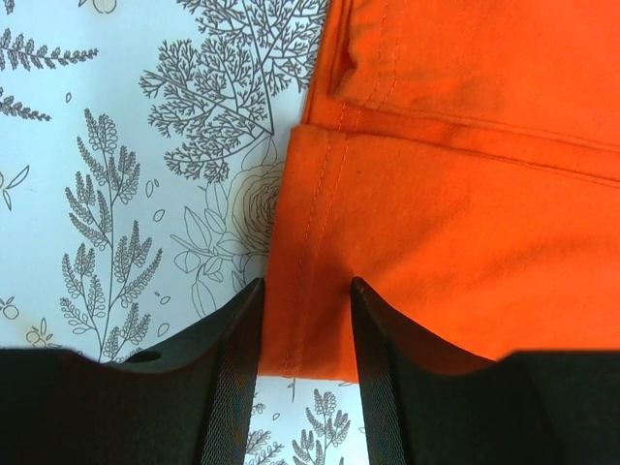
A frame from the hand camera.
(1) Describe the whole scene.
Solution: A folded orange cloth with stitched edges lies on a white surface printed with dark line drawings of plants. Two black gripper fingers reach in from the bottom of the picture, near the cloth's lower left corner.
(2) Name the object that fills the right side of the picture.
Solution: A folded orange cloth
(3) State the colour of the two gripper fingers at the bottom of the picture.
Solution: The gripper fingers are black.
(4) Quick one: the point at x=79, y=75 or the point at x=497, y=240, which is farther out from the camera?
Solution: point at x=497, y=240
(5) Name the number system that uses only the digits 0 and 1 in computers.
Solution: Binary
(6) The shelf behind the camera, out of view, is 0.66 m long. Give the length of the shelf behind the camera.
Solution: 0.66 m
